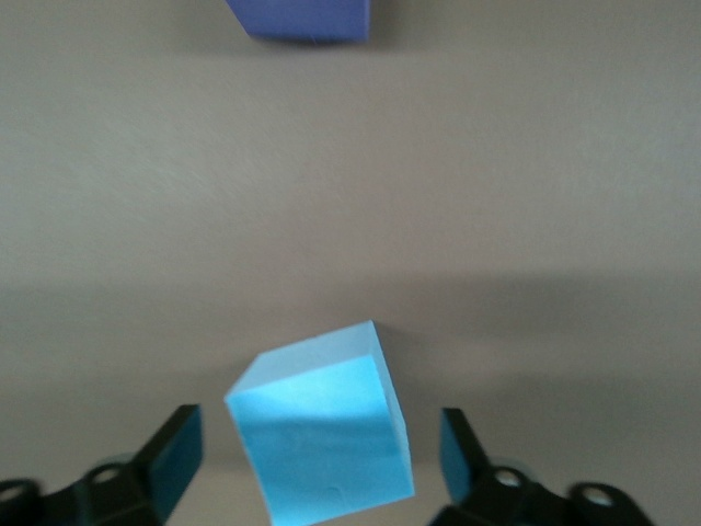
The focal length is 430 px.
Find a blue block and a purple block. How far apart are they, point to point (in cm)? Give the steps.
Blue block: pixel (323, 433), depth: about 15.5 cm
Purple block: pixel (301, 16), depth: about 17.7 cm
Difference across the image: about 16.7 cm
Depth difference = 17.7 - 15.5 = 2.2 cm
Distance = sqrt(difference across the image^2 + depth difference^2) = sqrt(16.7^2 + 2.2^2) = 16.8 cm
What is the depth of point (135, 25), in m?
0.208
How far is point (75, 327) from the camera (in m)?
0.223
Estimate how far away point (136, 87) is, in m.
0.211
